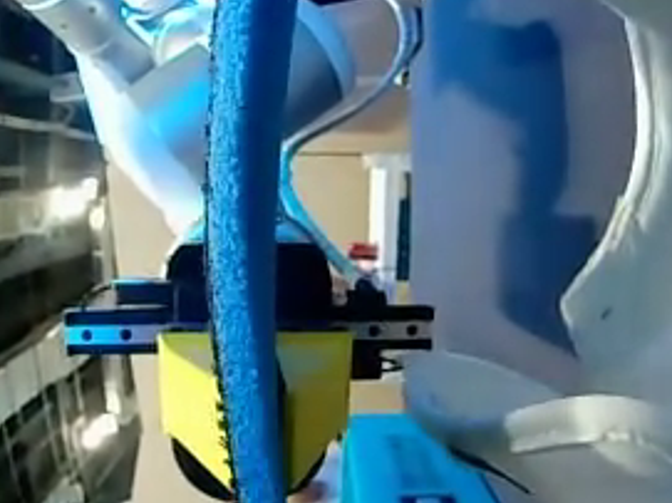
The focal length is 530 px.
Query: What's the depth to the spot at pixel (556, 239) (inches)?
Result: 15.1 in
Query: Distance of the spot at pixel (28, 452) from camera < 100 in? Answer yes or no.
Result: no
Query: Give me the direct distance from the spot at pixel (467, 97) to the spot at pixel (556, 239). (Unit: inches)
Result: 11.5 in
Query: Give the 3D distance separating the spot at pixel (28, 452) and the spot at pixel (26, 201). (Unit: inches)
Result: 107.2 in
